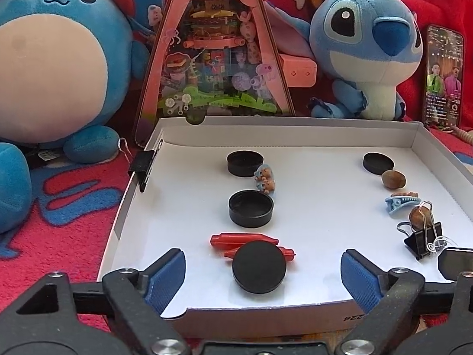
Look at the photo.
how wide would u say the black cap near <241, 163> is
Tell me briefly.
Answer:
It's about 3.2 cm across.
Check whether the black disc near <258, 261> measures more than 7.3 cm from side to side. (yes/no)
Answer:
No
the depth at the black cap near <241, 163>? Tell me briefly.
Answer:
29.4 cm, roughly.
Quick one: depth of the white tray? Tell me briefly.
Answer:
It's about 26.3 cm away.
